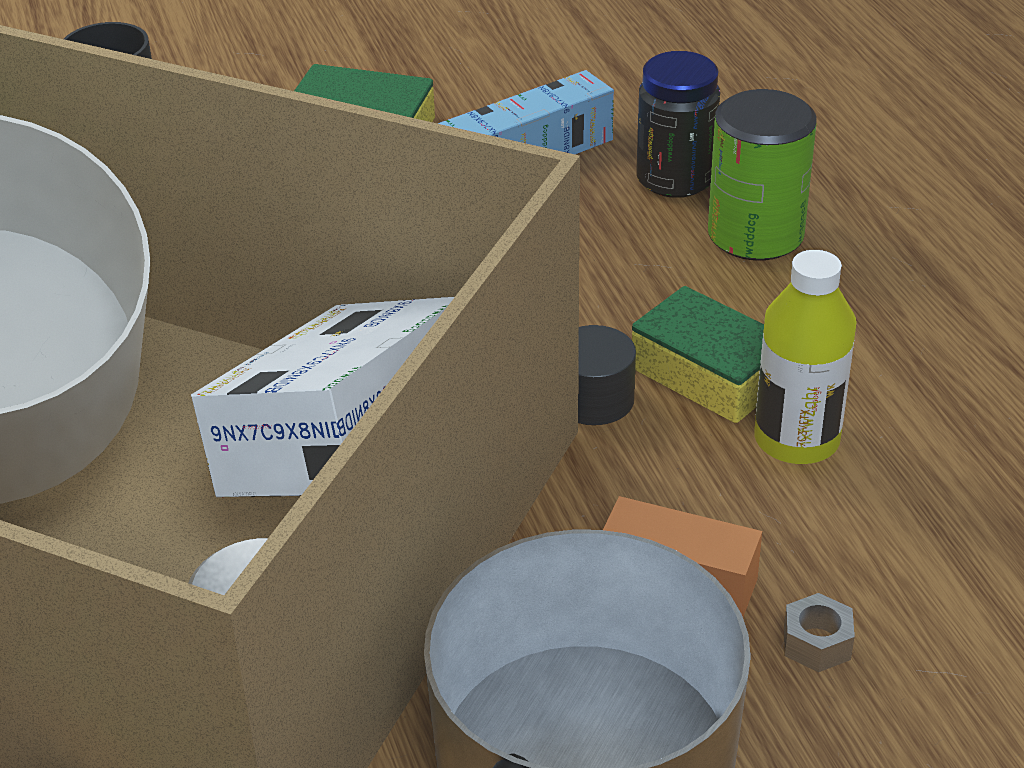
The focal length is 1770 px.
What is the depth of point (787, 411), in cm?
114.0
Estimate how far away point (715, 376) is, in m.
1.19
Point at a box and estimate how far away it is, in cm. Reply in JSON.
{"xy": [305, 395], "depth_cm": 97.7}
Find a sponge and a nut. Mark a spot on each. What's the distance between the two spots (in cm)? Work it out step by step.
Sponge: at (701, 352), depth: about 119.3 cm
Nut: at (823, 619), depth: about 104.8 cm
Difference across the image: about 17.1 cm
Depth difference = 119.3 - 104.8 = 14.5 cm
Total distance = sqrt(difference across the image^2 + depth difference^2) = sqrt(17.1^2 + 14.5^2) = 22.4 cm
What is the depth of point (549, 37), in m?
1.61
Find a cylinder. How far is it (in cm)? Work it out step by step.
Pixel: (605, 375)
Edge pixels: (606, 326), (606, 423)
Span in the image = 423 - 326 = 97 px
Physical span: about 6.7 cm
Distance from the camera = focal length * physical span / span in the image = 1770 * 6.7 / 97 = 122.3 cm
